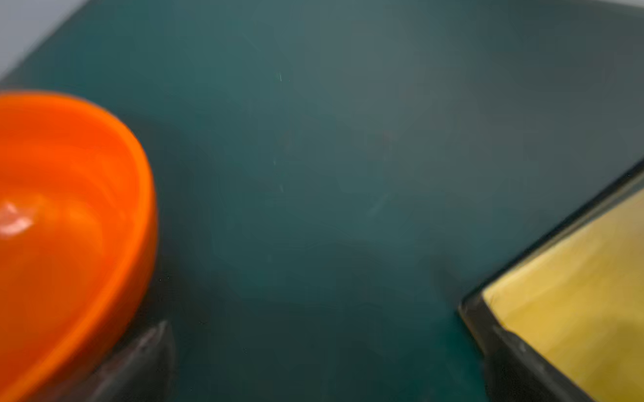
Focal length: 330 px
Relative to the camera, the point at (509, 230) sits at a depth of 18.0 centimetres.
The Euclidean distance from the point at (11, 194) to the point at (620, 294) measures 28.0 centimetres.
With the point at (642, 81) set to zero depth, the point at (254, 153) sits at -6.6 centimetres.
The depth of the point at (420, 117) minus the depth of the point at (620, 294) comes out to 6.7 centimetres.
